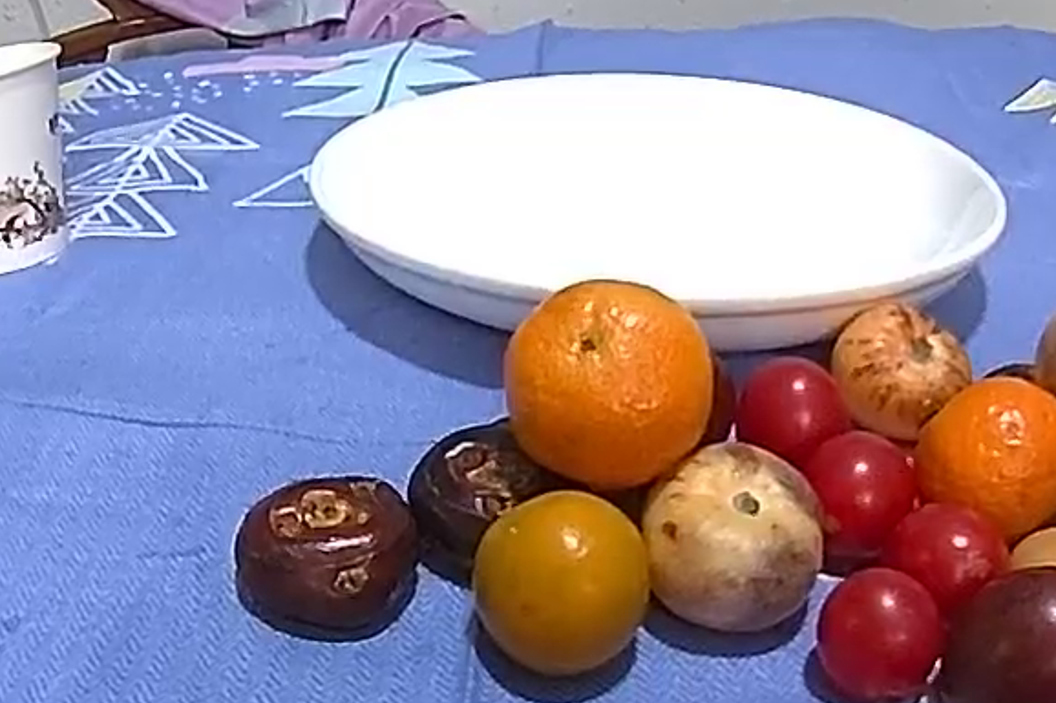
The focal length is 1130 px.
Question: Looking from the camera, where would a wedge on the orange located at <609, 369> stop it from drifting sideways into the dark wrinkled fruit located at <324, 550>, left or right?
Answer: Left.

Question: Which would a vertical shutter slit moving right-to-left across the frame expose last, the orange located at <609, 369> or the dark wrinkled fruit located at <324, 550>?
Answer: The dark wrinkled fruit.

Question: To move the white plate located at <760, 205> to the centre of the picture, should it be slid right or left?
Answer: Left.

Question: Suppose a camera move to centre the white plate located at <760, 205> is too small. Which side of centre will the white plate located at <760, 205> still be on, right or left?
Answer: Right.

